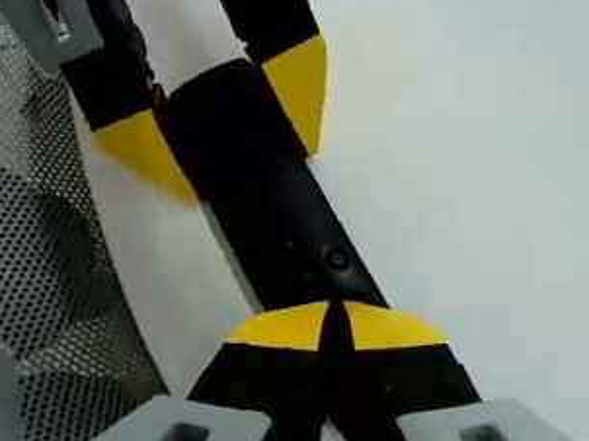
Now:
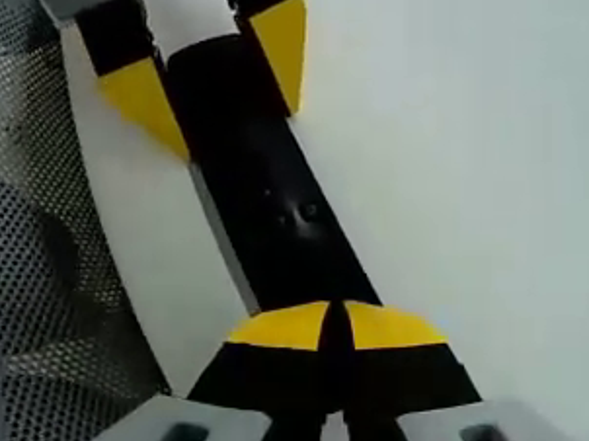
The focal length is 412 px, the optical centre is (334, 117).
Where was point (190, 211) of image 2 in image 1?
[202, 254]
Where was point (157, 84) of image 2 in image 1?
[158, 136]
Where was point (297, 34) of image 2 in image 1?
[316, 76]
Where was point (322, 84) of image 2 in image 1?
[341, 117]
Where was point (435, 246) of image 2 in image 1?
[452, 294]
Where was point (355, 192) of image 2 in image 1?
[373, 237]
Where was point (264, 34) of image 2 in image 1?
[277, 80]
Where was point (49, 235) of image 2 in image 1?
[61, 268]
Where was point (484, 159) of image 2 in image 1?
[509, 201]
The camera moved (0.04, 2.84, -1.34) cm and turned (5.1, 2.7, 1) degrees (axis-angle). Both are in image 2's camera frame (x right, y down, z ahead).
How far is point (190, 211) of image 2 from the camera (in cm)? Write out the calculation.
Match in image 1: (202, 254)
Lens distortion: too large to triangulate
Depth ≈ 14.8 cm
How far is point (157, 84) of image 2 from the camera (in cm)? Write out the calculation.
Match in image 1: (158, 136)
Lens distortion: too large to triangulate
Depth ≈ 13.0 cm
